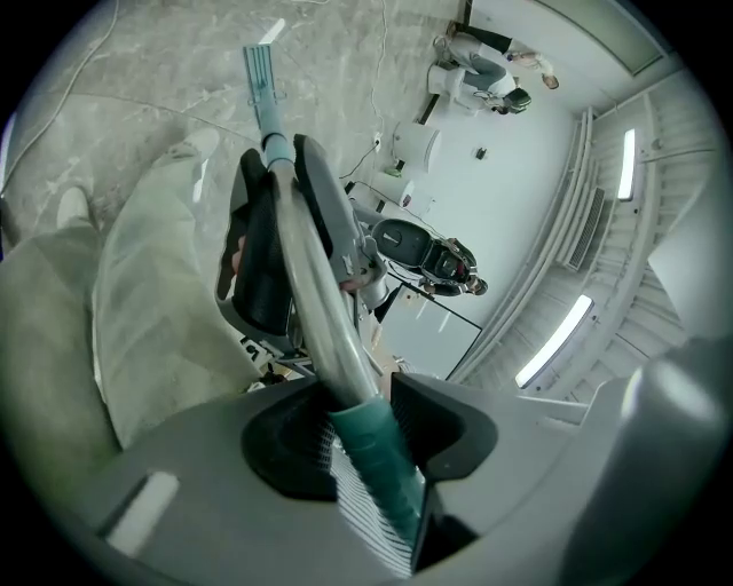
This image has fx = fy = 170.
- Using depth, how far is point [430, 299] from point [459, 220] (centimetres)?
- 171.5 centimetres
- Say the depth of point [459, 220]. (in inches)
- 93.0 inches
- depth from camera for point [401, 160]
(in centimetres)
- 207.6 centimetres
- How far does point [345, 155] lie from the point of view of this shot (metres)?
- 1.115 metres
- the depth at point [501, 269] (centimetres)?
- 241.7 centimetres
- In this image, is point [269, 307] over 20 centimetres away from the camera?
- No
